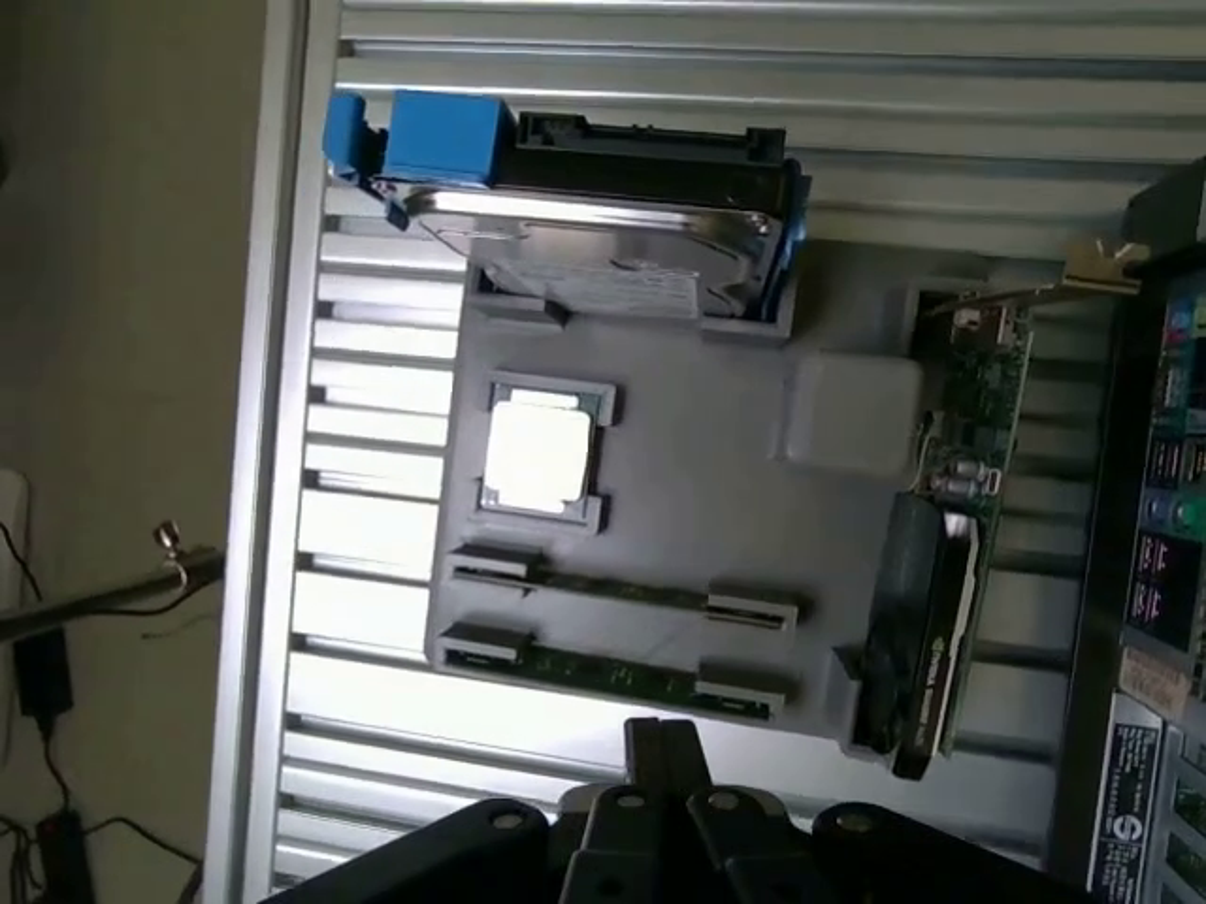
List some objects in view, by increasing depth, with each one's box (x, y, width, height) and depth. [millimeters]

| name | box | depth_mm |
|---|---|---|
| hard drive | [394, 186, 390, 132] | 206 |
| gray plastic tray | [428, 247, 490, 487] | 317 |

